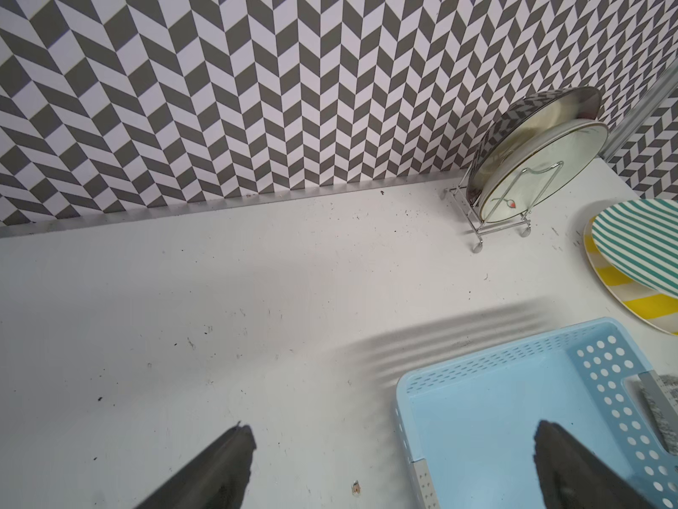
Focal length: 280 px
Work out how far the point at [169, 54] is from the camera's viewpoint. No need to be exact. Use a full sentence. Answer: The point at [169, 54] sits 13 inches from the camera.
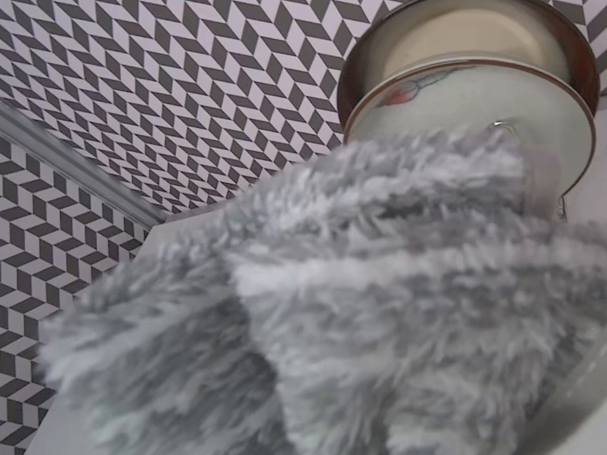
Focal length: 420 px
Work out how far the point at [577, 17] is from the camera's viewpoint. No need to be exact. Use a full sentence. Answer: The point at [577, 17] sits 13 inches from the camera.
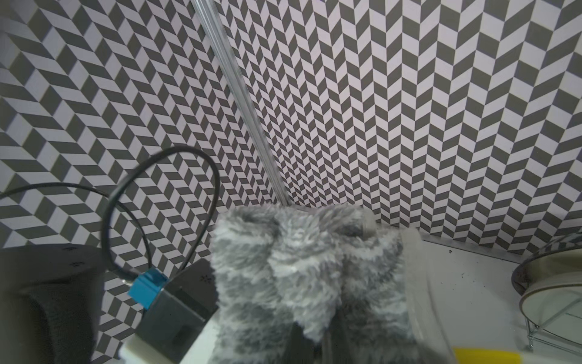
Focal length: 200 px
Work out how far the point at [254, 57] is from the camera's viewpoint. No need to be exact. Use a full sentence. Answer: The point at [254, 57] sits 19 inches from the camera.
